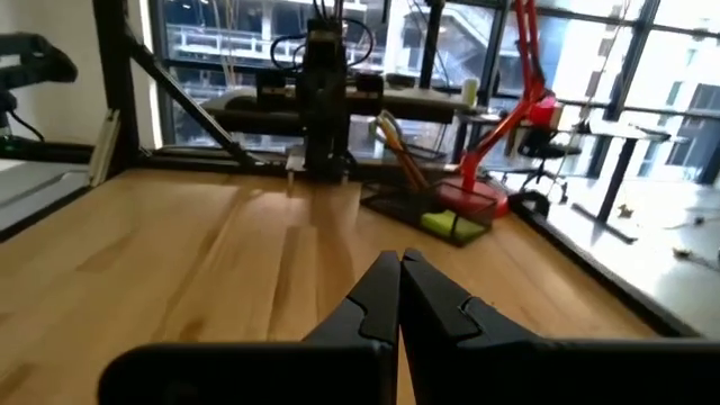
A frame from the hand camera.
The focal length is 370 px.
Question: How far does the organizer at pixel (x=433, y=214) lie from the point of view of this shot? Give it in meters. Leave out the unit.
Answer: 0.60

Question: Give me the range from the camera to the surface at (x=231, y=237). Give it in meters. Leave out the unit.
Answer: 0.48

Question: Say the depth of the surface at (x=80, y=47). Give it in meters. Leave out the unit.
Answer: 2.27

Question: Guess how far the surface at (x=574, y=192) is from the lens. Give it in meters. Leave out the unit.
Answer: 3.62

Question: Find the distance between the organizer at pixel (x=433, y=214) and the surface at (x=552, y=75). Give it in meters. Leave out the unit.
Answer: 3.80

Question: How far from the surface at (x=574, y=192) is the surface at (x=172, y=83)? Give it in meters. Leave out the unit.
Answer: 3.83

